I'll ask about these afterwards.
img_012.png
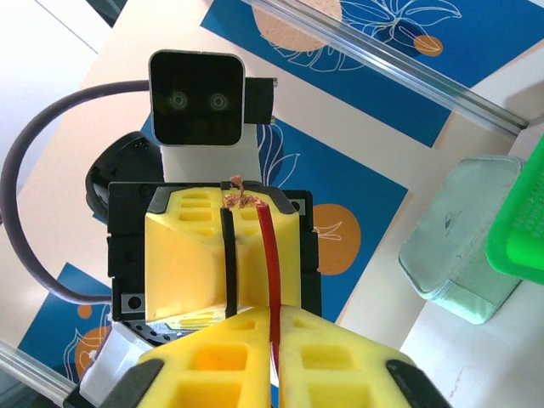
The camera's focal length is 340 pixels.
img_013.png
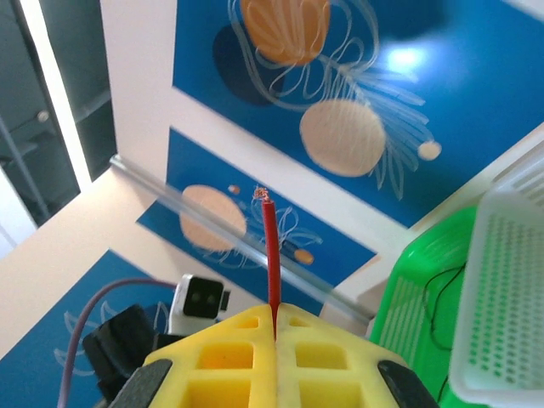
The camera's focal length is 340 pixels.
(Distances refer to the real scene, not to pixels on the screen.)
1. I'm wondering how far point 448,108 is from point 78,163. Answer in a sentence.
It comes to 2689 millimeters.
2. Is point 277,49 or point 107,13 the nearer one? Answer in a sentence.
Pretty sure it's point 277,49.
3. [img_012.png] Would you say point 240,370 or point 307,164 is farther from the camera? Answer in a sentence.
I think point 307,164.
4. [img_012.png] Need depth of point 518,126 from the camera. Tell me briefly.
Approximately 726 millimeters.
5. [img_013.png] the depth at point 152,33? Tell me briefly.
Around 681 millimeters.
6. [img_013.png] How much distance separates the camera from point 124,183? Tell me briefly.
Estimated at 1049 millimeters.
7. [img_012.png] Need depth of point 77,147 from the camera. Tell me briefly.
Roughly 792 millimeters from the viewpoint.
